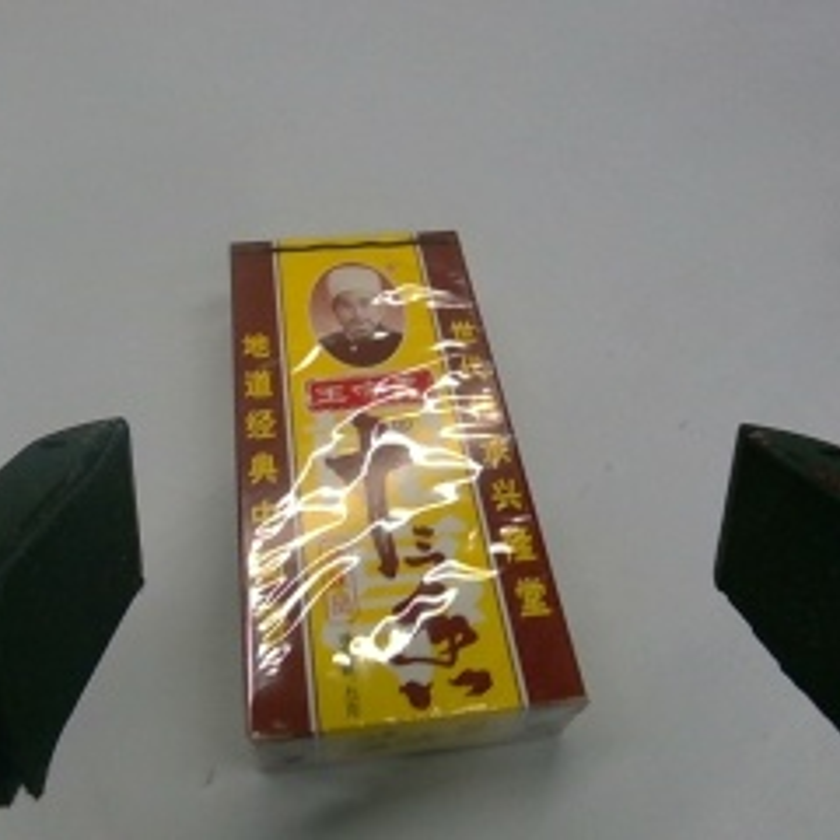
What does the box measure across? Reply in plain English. Measured across, the box comes to 5.8cm.
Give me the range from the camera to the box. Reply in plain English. The box is at a depth of 13.6cm.
